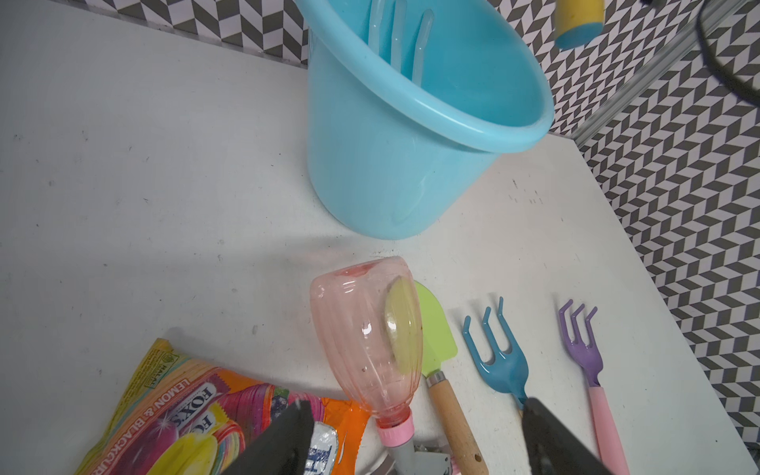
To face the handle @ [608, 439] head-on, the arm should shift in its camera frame down.
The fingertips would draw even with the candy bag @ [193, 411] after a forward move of 1.9 inches.
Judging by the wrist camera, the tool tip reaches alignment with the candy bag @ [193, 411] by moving down.
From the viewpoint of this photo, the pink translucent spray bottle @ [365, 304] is 8.0 inches away.
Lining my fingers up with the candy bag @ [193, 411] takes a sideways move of 5.3 inches left.
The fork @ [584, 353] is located 15.5 inches from the end effector's fingertips.
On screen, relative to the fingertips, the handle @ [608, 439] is lower.
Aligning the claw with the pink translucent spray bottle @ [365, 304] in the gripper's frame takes 1.0 inches left and 1.5 inches down.
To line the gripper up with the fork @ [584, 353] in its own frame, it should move 10.3 inches right and 8.0 inches down.
